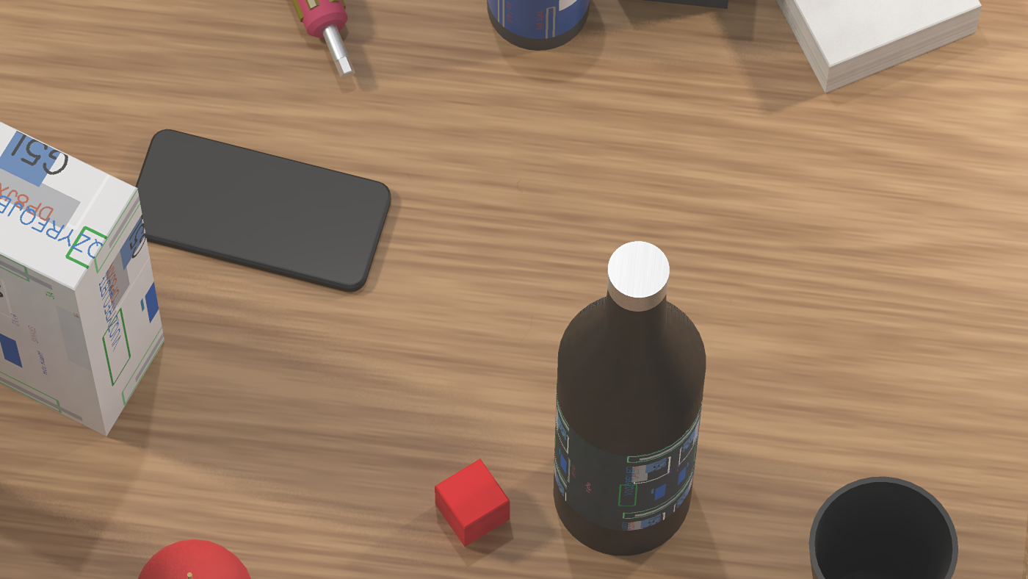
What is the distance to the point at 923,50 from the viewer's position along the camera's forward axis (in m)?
2.52

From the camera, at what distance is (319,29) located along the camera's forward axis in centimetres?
250.6

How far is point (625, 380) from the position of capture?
220.3cm

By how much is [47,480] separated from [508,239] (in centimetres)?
29.3

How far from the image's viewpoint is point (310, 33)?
2.51 m

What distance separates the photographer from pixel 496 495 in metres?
2.38

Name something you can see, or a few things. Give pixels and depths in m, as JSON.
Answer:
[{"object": "cube", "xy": [472, 502], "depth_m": 2.377}]

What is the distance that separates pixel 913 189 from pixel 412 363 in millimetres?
302

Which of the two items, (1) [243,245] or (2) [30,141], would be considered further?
(1) [243,245]

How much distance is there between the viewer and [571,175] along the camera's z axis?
8.162 ft

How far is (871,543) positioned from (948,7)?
1.080 feet

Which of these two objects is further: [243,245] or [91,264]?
[243,245]

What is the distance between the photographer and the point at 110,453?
241.9 centimetres

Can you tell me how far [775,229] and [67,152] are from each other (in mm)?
404

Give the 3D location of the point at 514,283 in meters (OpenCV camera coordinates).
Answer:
(0.000, -0.003, 2.461)

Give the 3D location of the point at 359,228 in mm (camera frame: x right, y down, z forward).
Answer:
(-87, -34, 2465)

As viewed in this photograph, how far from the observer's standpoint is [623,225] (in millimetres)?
2476
